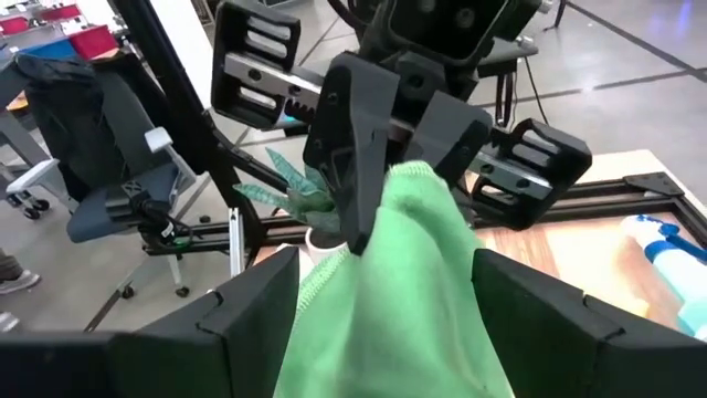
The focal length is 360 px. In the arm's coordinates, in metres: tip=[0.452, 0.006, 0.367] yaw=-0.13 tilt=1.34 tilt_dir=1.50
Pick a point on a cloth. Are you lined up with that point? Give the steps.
Cloth: at (403, 254)
Spot straight below the gripper: (388, 261)
Gap right in the picture ≈ 0.004 m
Gap up in the picture ≈ -0.001 m
Picture right, in the arm's axes = (cos(yaw), sin(yaw)) = (cos(-0.13), sin(-0.13)) = (0.992, -0.130)
Picture up, in the arm's axes = (-sin(yaw), cos(yaw)) = (0.130, 0.992)
Move = gap right · picture right + gap up · picture up = 0.004 · (0.992, -0.130) + (-0.001) · (0.130, 0.992) = (0.004, -0.002) m
Target = tip + move = (0.452, 0.006) + (0.004, -0.002) = (0.456, 0.004) m
Distance to move = √(0.004² + (-0.002)²) = 0.004 m
Lined up (within 0.02 m)? 0.004 < 0.02, so yes
